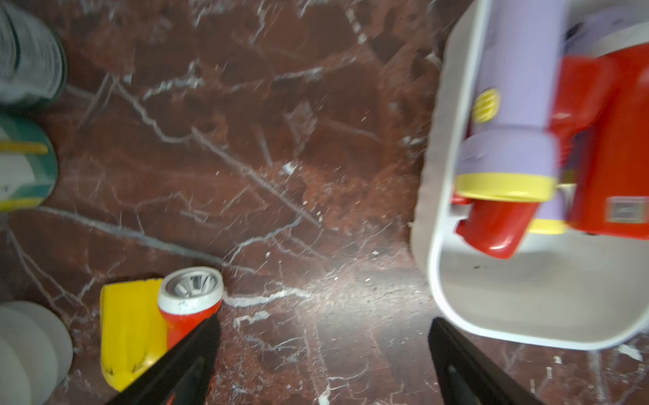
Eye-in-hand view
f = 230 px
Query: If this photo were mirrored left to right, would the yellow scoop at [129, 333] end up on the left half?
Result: no
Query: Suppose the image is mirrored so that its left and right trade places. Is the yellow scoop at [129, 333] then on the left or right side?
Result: right
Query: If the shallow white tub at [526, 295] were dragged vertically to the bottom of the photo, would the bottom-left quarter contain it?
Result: no
